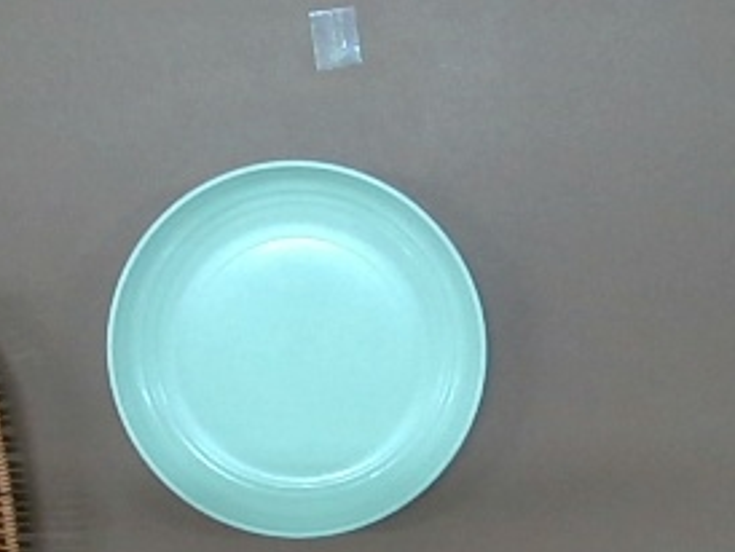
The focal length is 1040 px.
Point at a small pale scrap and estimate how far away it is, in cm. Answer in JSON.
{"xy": [333, 38], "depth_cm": 54.4}
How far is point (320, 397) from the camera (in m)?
0.56
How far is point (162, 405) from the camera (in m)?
0.56
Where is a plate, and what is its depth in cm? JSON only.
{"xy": [293, 347], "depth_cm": 56.2}
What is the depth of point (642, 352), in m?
0.56
